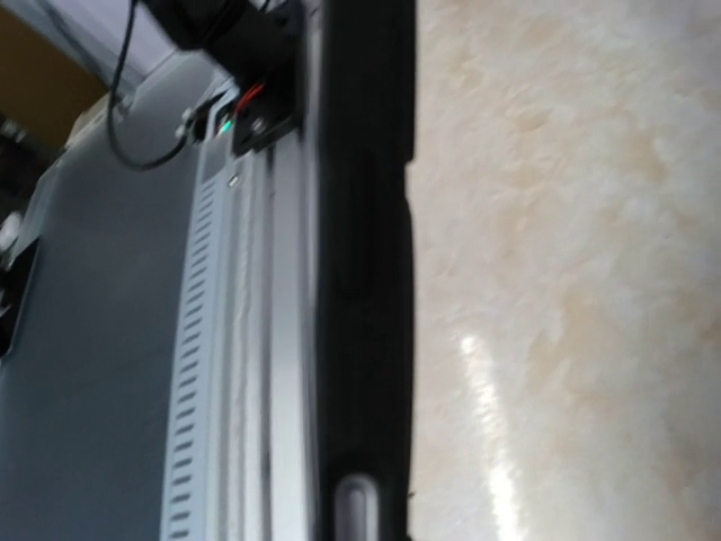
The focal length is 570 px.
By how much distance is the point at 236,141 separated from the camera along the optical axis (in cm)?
45.7

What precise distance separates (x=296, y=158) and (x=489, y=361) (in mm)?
226

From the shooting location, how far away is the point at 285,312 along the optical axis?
339 millimetres

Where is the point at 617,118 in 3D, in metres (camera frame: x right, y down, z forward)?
(0.129, -0.074, 0.262)

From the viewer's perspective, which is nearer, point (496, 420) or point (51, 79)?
point (496, 420)

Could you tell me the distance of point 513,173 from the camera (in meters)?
0.287

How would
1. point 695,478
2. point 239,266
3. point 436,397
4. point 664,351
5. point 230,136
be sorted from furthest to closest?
1. point 230,136
2. point 239,266
3. point 436,397
4. point 664,351
5. point 695,478

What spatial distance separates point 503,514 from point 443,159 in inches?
7.59

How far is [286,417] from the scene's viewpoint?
0.985 ft

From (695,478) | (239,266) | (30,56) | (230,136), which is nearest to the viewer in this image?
(695,478)

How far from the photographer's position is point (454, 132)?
325 millimetres

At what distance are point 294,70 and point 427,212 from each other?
21.8 cm

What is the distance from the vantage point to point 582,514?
0.635 feet

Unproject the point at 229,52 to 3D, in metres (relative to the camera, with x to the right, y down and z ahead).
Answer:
(-0.103, -0.179, 0.449)

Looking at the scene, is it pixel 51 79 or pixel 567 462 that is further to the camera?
pixel 51 79

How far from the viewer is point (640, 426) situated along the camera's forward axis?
196mm

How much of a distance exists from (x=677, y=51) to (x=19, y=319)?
65.6 cm

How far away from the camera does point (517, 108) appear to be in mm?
305

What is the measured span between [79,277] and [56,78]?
109.3cm

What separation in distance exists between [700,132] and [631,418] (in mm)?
132

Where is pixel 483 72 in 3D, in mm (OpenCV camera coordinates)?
(78, -120, 335)

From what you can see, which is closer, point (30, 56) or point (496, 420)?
point (496, 420)

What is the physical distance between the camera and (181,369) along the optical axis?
37.2 cm
